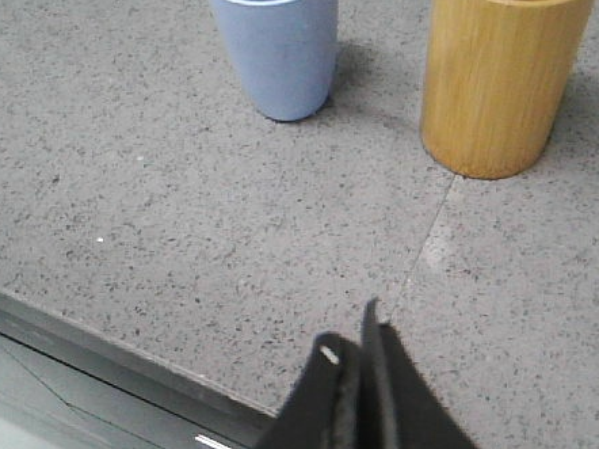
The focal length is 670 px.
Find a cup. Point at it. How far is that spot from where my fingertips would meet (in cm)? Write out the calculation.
Where the fingertips would meet: at (362, 381), depth ≈ 11.7 cm
Cup: at (278, 37), depth ≈ 37.2 cm
Ahead = object depth - fingertip depth = 37.2 - 11.7 = 25.5 cm
Right of the fingertips ≈ -4.0 cm
Down from the fingertips ≈ -12.2 cm
Total distance = sqrt(ahead^2 + right^2 + down^2) = sqrt(25.5^2 + (-4.0)^2 + (-12.2)^2) = 28.5 cm
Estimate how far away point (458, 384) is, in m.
0.337
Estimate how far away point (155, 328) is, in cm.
36.2
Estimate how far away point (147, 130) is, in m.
0.448
